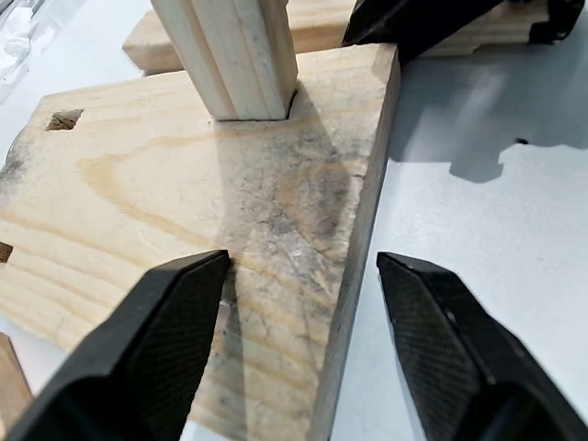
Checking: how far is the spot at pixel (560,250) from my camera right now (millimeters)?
93

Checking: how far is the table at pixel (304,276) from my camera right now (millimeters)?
89

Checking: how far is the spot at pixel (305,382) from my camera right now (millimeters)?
79

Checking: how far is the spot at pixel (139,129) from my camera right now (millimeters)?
140

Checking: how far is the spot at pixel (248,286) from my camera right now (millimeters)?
94

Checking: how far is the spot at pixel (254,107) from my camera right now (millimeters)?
113

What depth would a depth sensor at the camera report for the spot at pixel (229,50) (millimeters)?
95

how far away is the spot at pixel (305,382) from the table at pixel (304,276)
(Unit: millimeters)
31

